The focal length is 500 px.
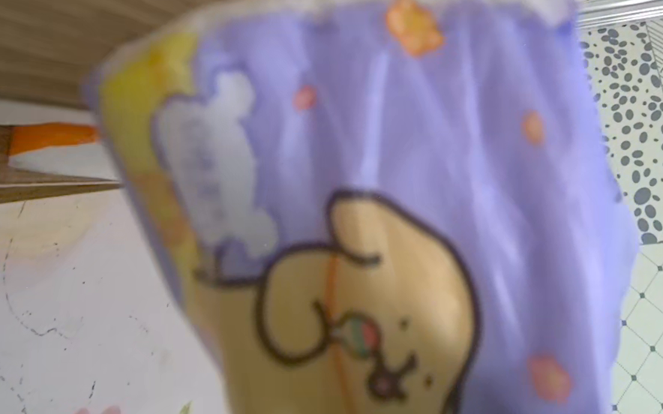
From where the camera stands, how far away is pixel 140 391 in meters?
0.57

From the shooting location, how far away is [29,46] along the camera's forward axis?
84 millimetres

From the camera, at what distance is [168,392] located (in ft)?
1.98

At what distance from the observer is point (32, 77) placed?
0.08 metres

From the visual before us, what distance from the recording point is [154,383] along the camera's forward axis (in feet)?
1.91

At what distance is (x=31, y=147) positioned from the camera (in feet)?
0.80

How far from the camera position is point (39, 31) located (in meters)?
0.09

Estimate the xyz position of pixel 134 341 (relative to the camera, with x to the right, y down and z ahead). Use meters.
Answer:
(-0.180, 0.114, 0.562)

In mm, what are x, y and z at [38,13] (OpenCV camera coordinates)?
(-45, -29, 85)

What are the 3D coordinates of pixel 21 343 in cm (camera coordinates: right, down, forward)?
(-22.7, 9.0, 45.9)

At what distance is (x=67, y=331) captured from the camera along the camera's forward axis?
49.4 centimetres

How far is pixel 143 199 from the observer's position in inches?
2.67
